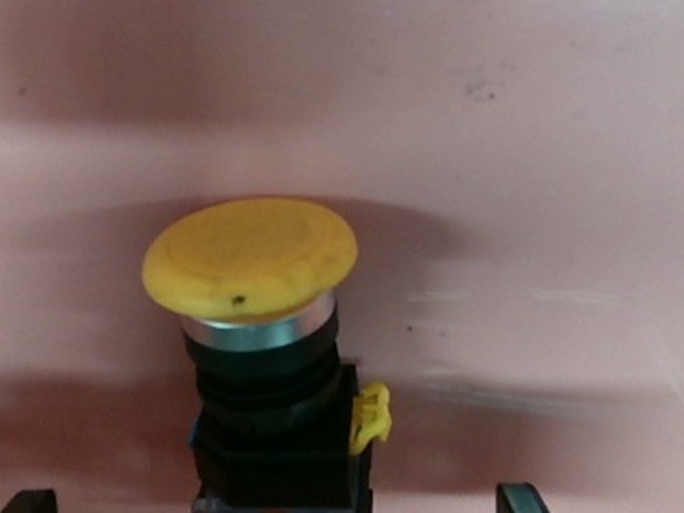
Checking: how far is the point at [198, 310] from my camera right now, in cm?
12.3 centimetres
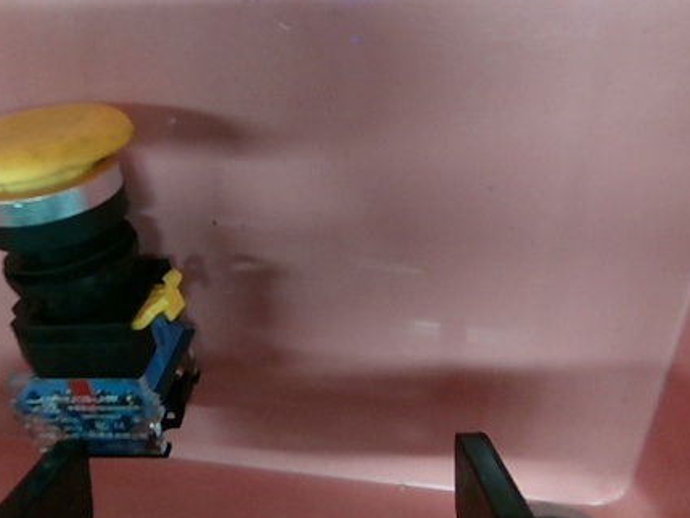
Checking: how far is the point at [139, 4] from my camera right now, in cm?
12.6 centimetres
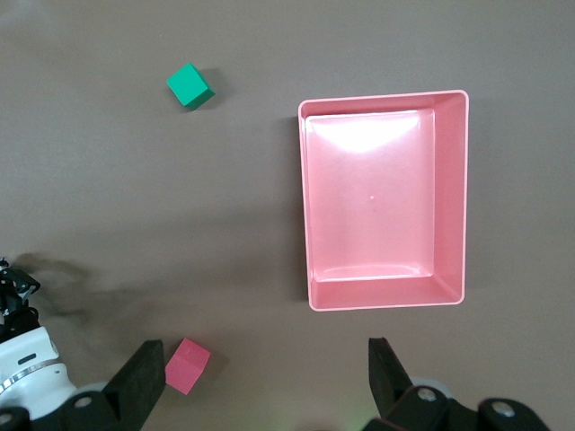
Checking: how far is the point at [447, 106] from my camera right now, in cm?
53.3 centimetres
